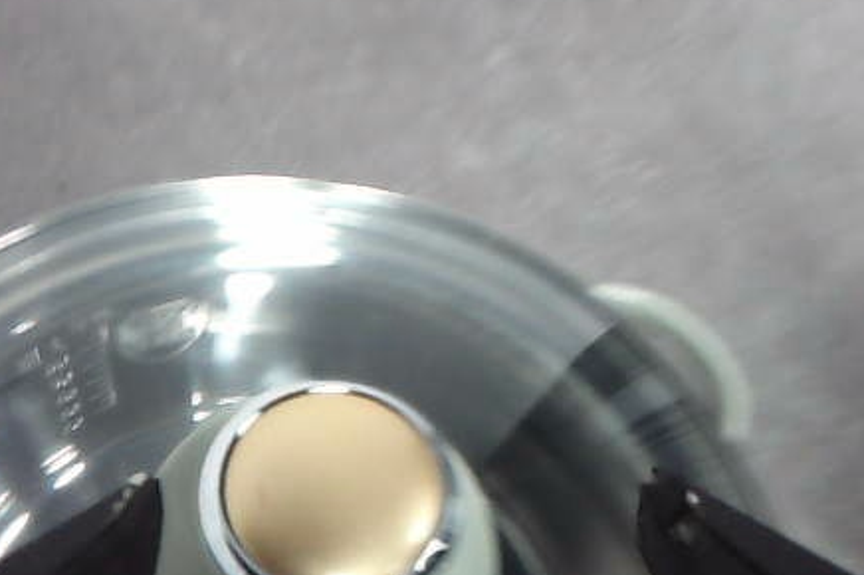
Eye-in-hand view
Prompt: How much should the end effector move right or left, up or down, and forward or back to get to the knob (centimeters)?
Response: left: 1.2 centimeters, down: 1.8 centimeters, forward: 1.8 centimeters

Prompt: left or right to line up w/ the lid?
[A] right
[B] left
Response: B

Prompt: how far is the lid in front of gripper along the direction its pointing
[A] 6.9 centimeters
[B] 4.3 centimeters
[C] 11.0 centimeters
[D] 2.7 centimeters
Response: C

